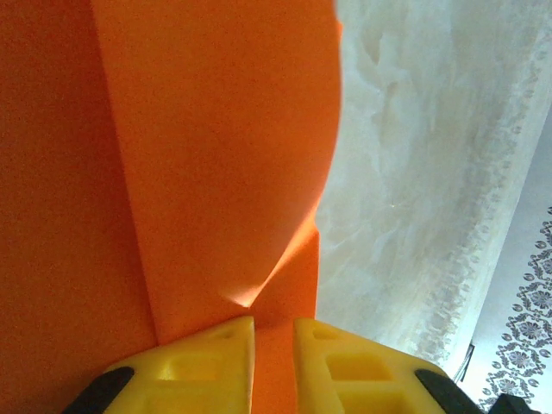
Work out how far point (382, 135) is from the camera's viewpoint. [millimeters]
124

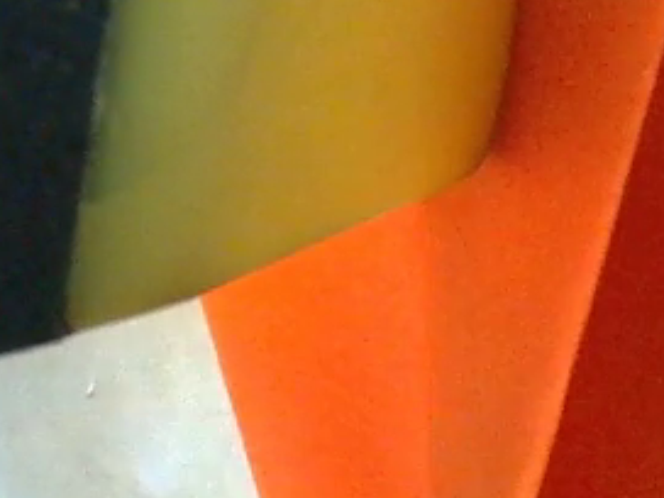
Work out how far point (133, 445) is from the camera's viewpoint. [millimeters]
124

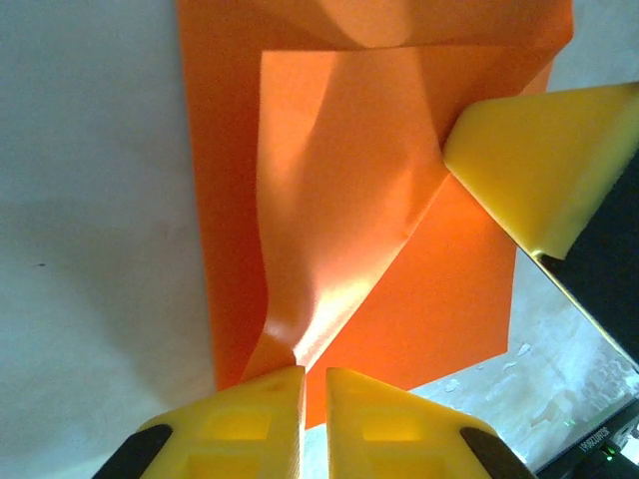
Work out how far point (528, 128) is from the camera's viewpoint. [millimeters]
76

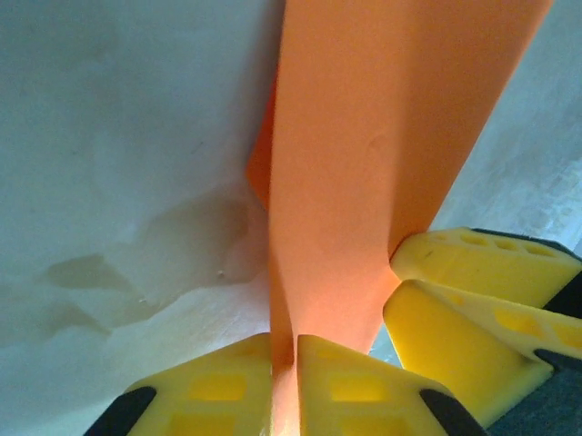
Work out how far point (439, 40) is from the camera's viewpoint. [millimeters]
92

